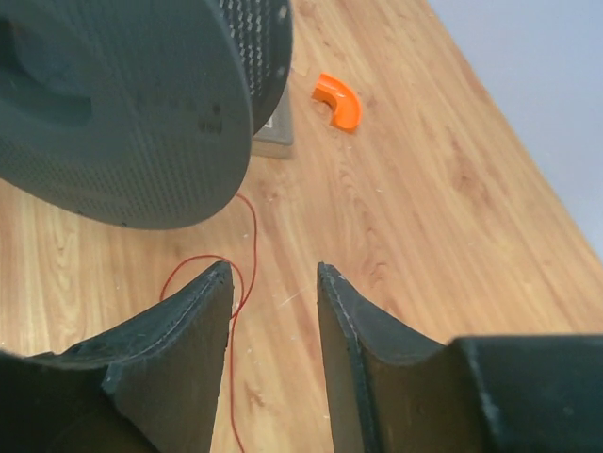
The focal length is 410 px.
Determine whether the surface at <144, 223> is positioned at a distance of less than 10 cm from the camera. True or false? False.
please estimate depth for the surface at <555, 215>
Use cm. 55.9 cm.
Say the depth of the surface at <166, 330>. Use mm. 85 mm.
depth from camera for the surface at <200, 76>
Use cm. 14.5 cm.
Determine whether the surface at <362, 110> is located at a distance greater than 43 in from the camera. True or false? False.
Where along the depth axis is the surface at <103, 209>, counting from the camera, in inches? 9.1 in.
